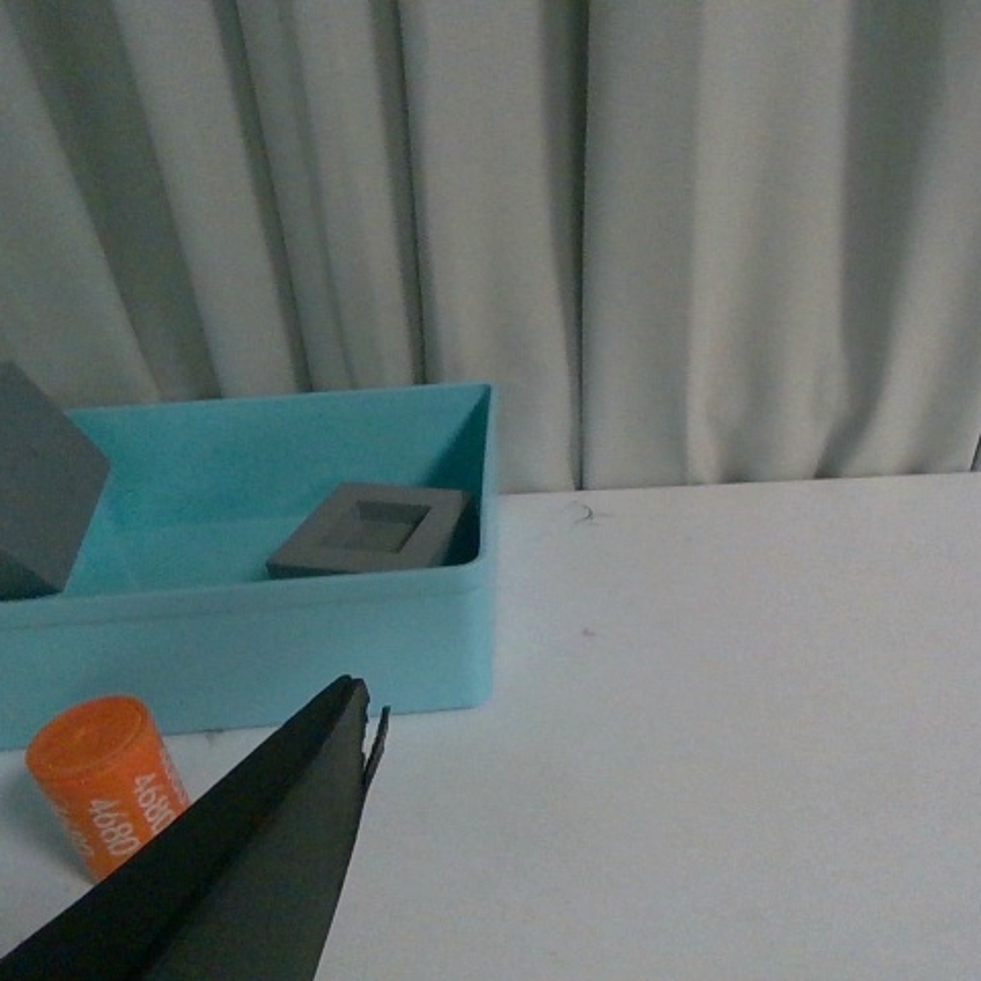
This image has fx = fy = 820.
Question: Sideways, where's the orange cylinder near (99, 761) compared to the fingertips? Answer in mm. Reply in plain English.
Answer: 209 millimeters to the left or so.

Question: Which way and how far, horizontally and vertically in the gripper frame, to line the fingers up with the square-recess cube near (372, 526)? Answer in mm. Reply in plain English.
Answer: To center the square-recess cube near (372, 526) on the tool axis, the gripper moves 144 millimeters to the left and 188 millimeters down.

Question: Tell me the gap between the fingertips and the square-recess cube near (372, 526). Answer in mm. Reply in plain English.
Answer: My estimate: 413 millimeters.

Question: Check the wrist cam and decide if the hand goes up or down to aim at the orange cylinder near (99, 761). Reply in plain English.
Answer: It has to go down to point at the orange cylinder near (99, 761).

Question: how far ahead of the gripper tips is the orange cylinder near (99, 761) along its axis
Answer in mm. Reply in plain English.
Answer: Roughly 151 millimeters.

